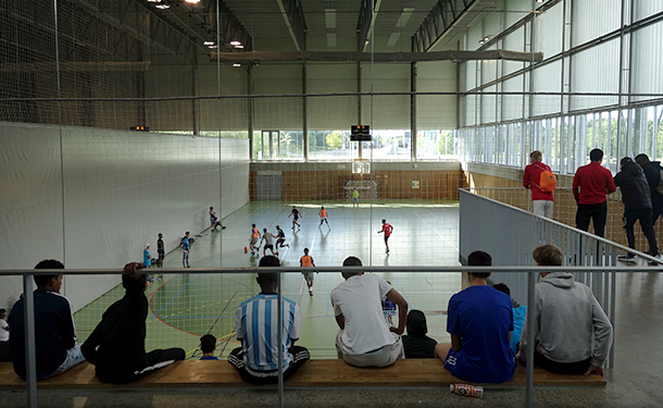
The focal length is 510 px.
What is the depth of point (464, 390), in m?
3.326
